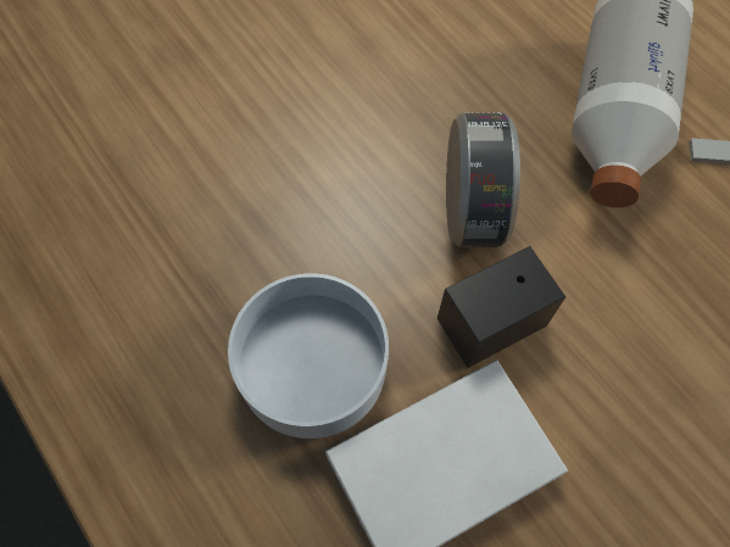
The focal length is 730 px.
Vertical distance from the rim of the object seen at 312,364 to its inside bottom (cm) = 2.8cm
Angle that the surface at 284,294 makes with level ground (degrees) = 88°
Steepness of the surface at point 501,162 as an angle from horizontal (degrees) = 17°
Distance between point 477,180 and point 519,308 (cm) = 7.9cm
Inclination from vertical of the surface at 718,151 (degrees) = 90°
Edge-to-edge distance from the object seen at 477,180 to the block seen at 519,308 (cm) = 1.3cm
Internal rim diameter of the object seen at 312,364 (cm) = 9.0cm
